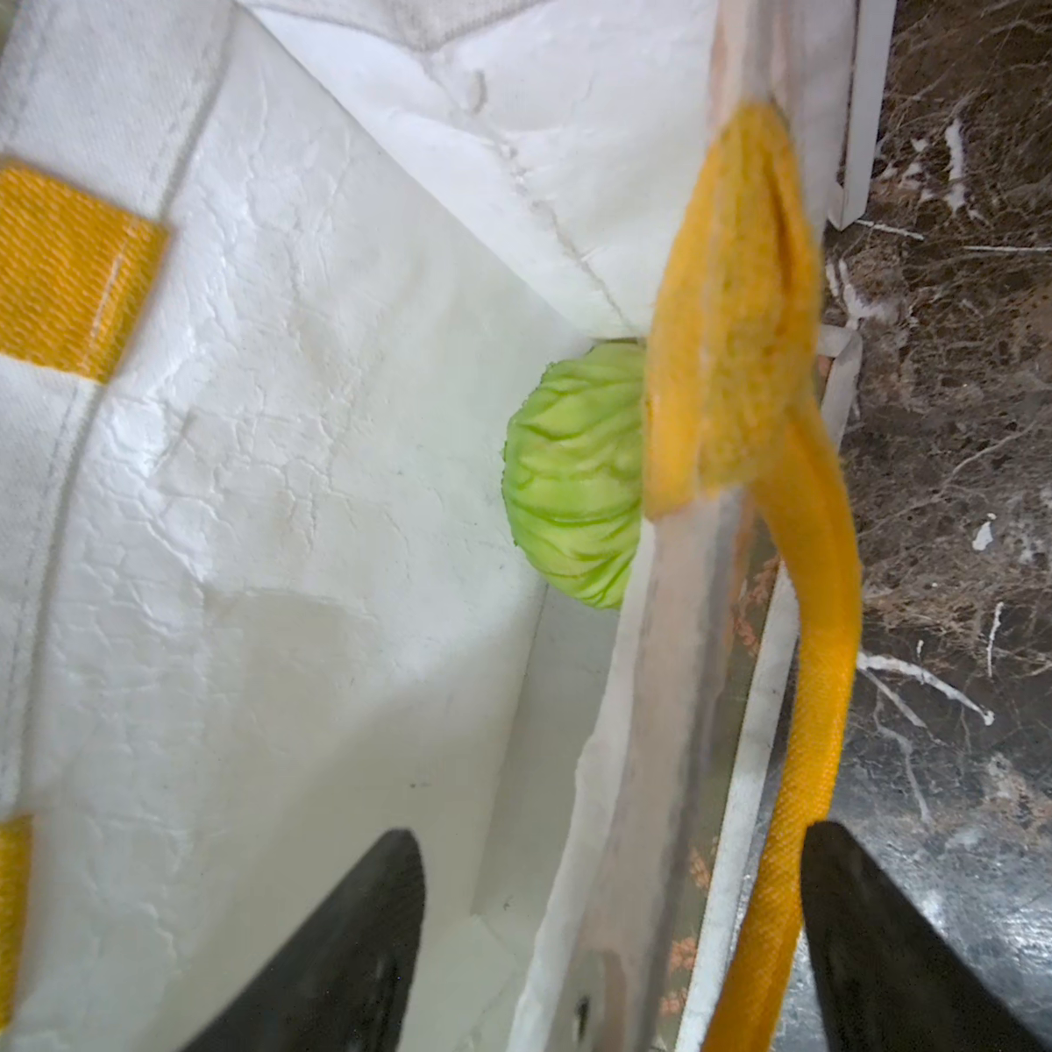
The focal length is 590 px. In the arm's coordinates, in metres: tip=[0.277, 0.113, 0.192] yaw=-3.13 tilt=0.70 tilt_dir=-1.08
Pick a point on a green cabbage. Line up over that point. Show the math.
Green cabbage: pixel (573, 474)
Going straight down, the gripper lands at: (754, 695)
Error right in the picture ≈ -0.044 m
Error up in the picture ≈ 0.079 m
Picture right, in the arm's axes = (cos(yaw), sin(yaw)) = (cos(-3.13), sin(-3.13)) = (-1.000, -0.012)
Picture up, in the arm's axes = (-sin(yaw), cos(yaw)) = (0.012, -1.000)
Move = error right · picture right + error up · picture up = -0.044 · (-1.000, -0.012) + 0.079 · (0.012, -1.000) = (0.045, -0.078) m
Goal = tip + move = (0.277, 0.113) + (0.045, -0.078) = (0.322, 0.035) m
Length of the move = √(0.045² + (-0.078)²) = 0.090 m
Lined up to begin with (within 0.02 m)? 0.090 ≥ 0.02, so no
